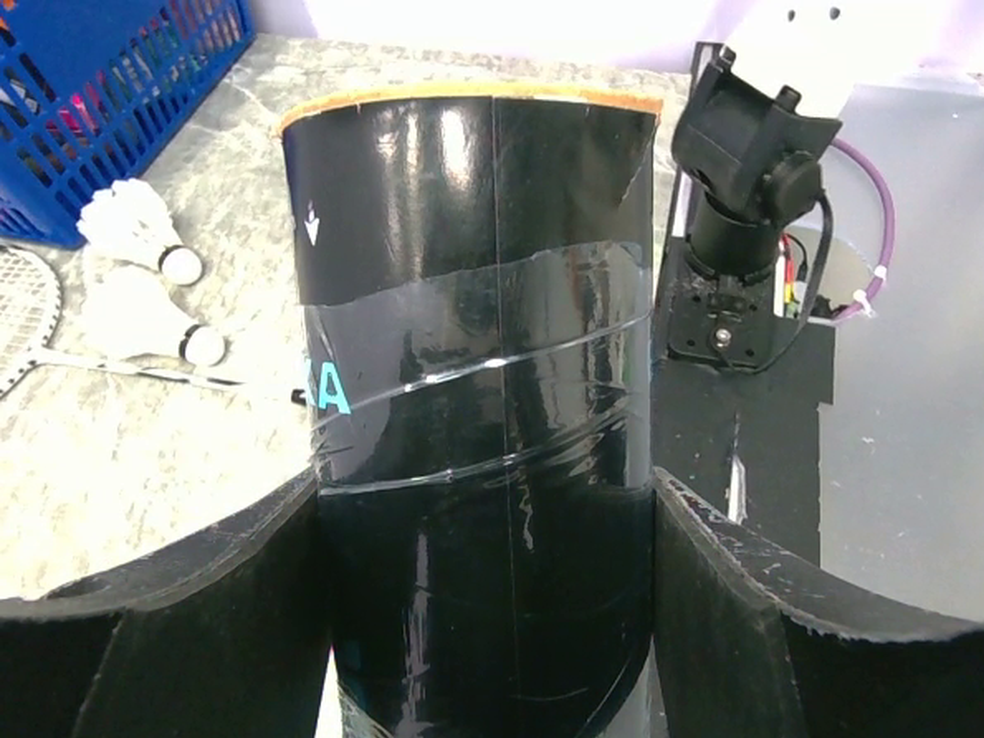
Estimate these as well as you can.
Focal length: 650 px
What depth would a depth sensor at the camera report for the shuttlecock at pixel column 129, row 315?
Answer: 437 millimeters, roughly.
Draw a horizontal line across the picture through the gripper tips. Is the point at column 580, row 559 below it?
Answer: Yes.
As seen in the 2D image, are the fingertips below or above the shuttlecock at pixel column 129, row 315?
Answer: In the 2D image, the fingertips are below the shuttlecock at pixel column 129, row 315.
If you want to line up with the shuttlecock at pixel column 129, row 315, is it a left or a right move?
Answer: Left, I think.
